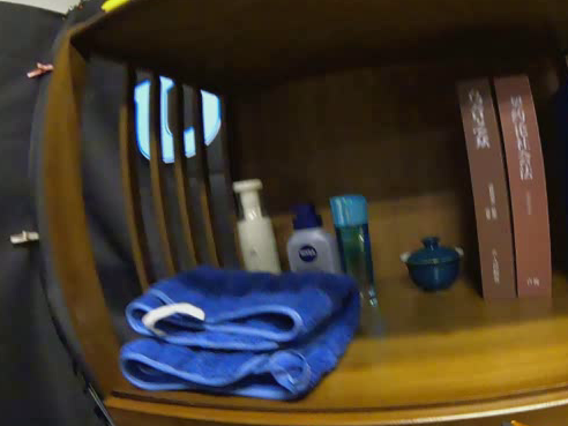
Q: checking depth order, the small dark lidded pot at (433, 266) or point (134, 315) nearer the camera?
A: Point (134, 315)
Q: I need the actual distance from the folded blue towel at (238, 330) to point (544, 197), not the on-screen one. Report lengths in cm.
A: 32.1 cm
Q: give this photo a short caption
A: towel, bottles and books on a wooden shelf
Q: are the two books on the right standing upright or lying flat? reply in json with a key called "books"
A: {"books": "upright"}
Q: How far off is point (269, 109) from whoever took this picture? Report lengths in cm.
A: 59.0 cm
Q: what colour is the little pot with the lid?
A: it's a dark teal blue.
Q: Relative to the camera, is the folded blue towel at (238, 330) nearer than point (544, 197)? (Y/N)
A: Y
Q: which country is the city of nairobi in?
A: kenya
